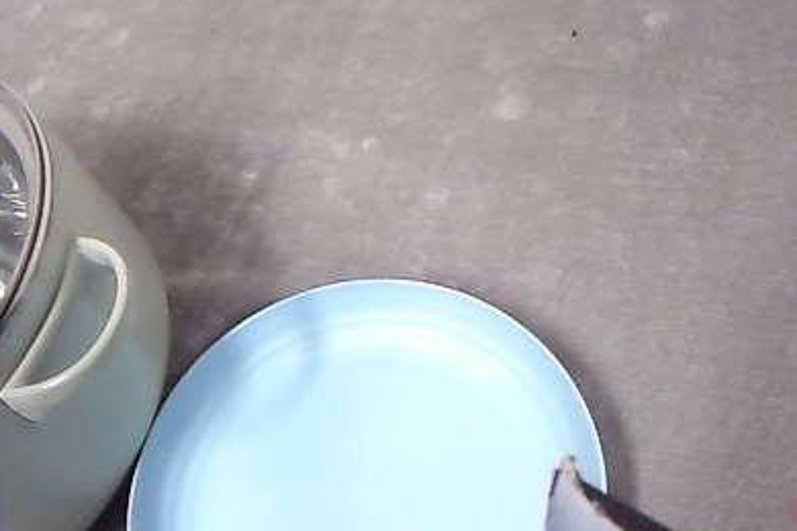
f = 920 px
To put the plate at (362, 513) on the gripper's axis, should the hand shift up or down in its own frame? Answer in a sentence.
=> It's down.
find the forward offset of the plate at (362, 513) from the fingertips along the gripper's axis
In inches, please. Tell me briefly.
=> Roughly 8.7 inches.
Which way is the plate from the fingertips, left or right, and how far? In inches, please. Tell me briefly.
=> Close to 1.5 inches to the right.
